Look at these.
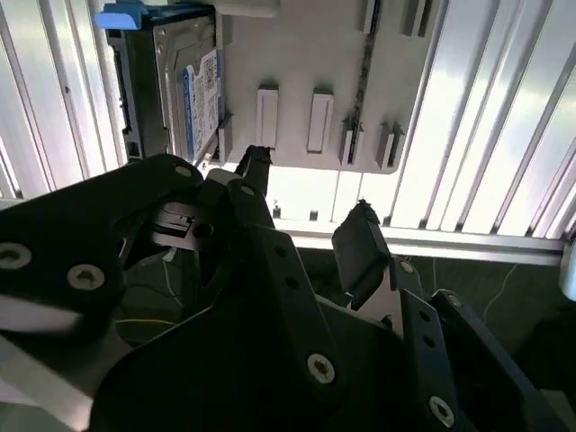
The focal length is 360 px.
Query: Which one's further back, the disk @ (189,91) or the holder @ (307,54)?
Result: holder
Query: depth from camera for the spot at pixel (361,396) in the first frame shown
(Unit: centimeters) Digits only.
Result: 6.9
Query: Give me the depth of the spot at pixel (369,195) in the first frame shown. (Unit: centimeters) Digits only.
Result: 37.0
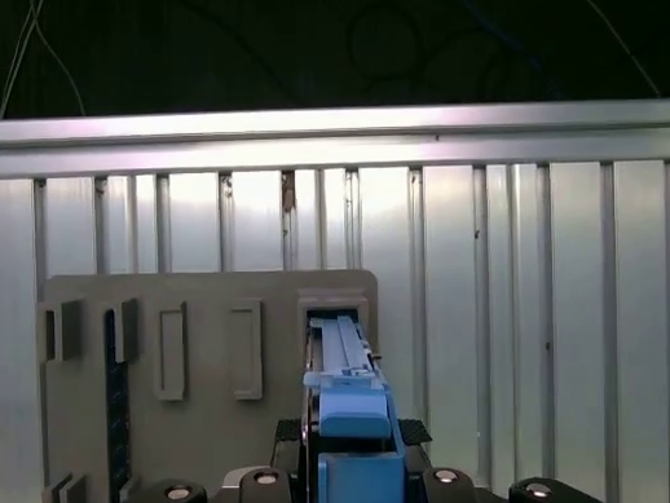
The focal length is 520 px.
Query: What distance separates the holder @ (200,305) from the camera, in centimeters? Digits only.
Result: 31.1
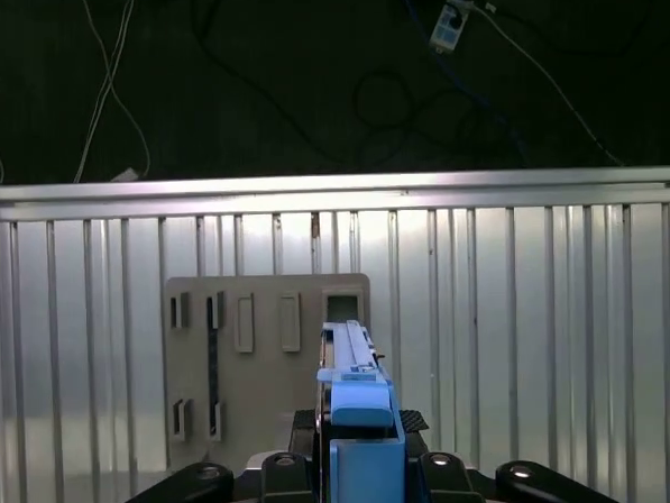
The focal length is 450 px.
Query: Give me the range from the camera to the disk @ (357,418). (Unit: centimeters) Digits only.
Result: 12.5
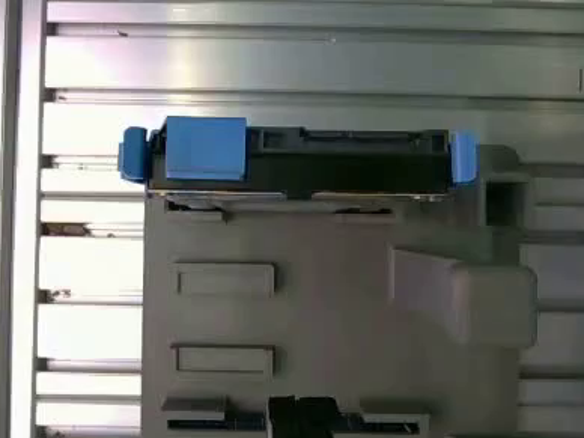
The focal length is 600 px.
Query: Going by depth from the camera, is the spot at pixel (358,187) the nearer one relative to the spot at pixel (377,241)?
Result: Yep.
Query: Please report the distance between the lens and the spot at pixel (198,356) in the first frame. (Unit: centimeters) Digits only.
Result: 6.4
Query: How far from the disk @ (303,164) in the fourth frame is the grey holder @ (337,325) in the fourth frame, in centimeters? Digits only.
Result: 16.8
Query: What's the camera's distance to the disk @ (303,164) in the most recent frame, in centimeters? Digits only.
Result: 19.7
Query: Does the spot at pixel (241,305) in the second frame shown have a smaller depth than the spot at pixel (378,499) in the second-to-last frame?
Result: Nope.
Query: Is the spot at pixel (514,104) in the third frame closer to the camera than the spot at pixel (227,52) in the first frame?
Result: Nope.
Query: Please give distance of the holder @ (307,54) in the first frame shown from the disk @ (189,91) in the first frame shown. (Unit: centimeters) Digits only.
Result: 12.5
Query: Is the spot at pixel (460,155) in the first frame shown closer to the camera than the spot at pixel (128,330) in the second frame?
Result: Nope.
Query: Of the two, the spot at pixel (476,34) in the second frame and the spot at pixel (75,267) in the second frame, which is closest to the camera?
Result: spot at pixel (75,267) in the second frame
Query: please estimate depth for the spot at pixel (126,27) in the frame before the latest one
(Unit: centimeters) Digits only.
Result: 128.8
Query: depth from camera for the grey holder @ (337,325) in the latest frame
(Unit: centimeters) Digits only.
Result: 34.4
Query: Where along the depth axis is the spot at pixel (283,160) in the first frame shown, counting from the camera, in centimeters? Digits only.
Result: 34.2
